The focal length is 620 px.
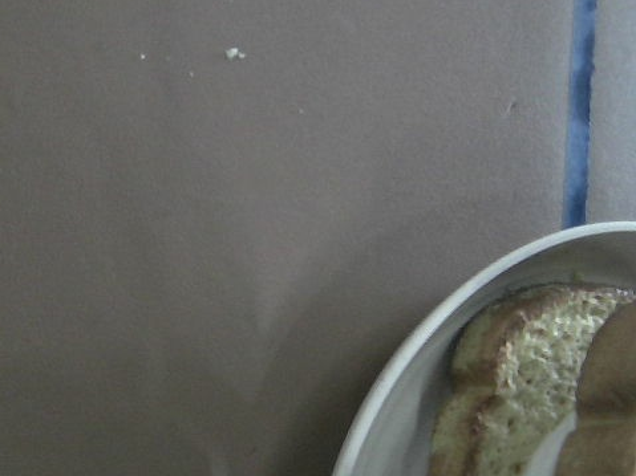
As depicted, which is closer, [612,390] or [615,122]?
[612,390]

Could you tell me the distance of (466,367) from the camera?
178mm

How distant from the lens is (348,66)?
0.189m

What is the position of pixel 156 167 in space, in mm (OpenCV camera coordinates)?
(-44, -19, 166)

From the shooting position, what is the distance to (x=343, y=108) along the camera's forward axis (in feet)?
0.616

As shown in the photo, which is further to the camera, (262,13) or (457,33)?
(457,33)

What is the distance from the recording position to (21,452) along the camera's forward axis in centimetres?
15.0

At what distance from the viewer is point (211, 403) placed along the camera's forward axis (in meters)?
0.169

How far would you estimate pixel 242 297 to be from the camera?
0.570 feet

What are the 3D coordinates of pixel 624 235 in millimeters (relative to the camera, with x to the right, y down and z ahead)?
(92, -1, 193)

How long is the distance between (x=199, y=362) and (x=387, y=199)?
0.246 feet

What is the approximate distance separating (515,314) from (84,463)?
123 mm

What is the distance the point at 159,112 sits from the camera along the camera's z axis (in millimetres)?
166

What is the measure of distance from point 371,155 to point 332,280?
40 millimetres

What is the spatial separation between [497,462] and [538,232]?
0.270ft

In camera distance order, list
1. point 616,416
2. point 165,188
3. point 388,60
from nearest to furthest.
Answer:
point 616,416 → point 165,188 → point 388,60

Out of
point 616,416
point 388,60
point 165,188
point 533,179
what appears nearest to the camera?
point 616,416

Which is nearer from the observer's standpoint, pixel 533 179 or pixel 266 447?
pixel 266 447

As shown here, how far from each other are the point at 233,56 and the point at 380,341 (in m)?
0.095

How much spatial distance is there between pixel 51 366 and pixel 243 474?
0.061 metres

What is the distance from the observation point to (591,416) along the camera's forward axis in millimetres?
148

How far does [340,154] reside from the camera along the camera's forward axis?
0.613 ft

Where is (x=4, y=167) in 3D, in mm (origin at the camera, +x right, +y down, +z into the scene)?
(-79, -18, 151)
